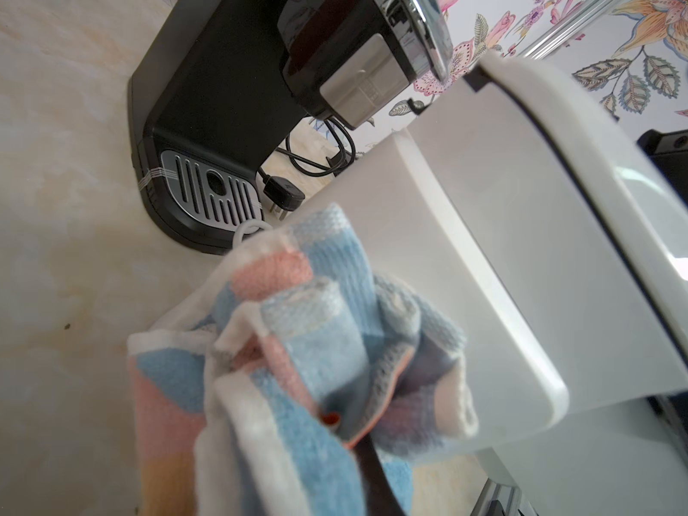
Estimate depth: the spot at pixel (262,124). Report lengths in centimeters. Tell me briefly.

Approximately 27.2 cm.

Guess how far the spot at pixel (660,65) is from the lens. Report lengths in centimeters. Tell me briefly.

63.4 cm, roughly.

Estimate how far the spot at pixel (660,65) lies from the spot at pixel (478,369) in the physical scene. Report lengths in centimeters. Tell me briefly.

roughly 90.7 cm

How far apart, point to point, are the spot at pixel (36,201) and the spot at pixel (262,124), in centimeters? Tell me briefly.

Roughly 17.8 cm.

